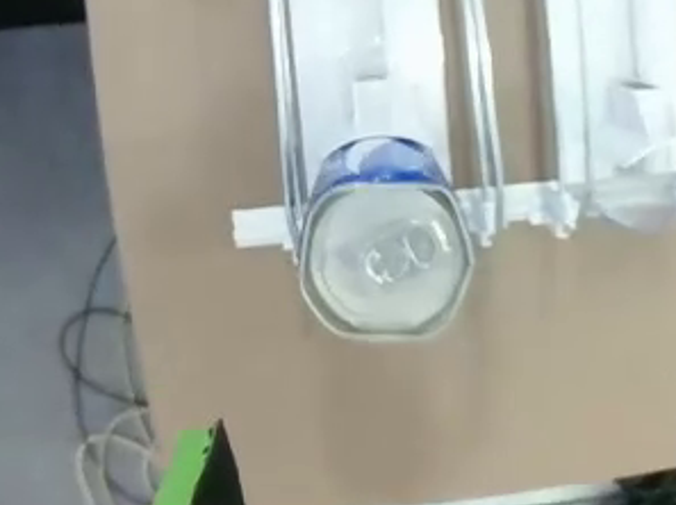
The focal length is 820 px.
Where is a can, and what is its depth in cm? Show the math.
Location: (385, 260)
Opposite edges: (301, 237), (470, 237)
Size in the image = 470 - 301 = 169 px
True size: about 4.9 cm
Depth = focal length * true size / size in the image = 820 * 4.9 / 169 = 23.8 cm
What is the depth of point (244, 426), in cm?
39.2
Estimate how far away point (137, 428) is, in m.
1.348
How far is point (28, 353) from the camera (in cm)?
131.2
